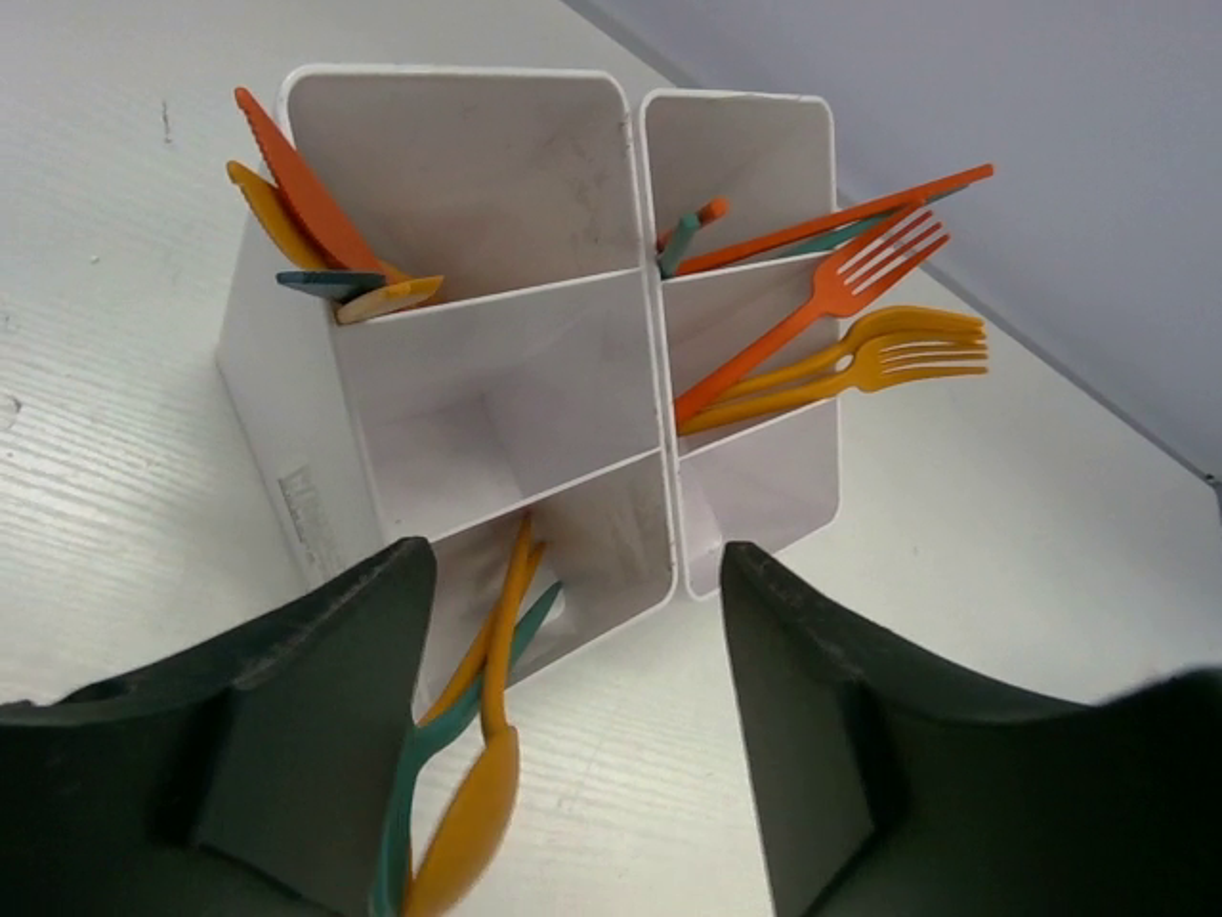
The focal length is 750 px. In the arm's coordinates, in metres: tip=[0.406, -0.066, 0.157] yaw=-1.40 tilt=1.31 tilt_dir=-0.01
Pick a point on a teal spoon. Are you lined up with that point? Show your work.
Teal spoon: at (426, 740)
Where the gripper would land if it went straight down: (360, 639)
Gap right in the image: about -0.010 m, after correcting for the viewing angle (in raw pixels, the point is right of the landing spot)
Gap up in the image: about -0.034 m
Image right, in the arm's axes = (cos(yaw), sin(yaw)) = (cos(-1.40), sin(-1.40)) = (0.170, -0.985)
Image up, in the arm's axes = (-sin(yaw), cos(yaw)) = (0.985, 0.170)
Move = gap right * image right + gap up * image up = -0.010 * (0.170, -0.985) + (-0.034) * (0.985, 0.170) = (-0.035, 0.004) m
Target = tip + move = (0.406, -0.066) + (-0.035, 0.004) = (0.371, -0.062) m
Distance to move = sqrt((-0.035)^2 + 0.004^2) = 0.035 m
Lined up (within 0.02 m)? 0.035 >= 0.02, so no
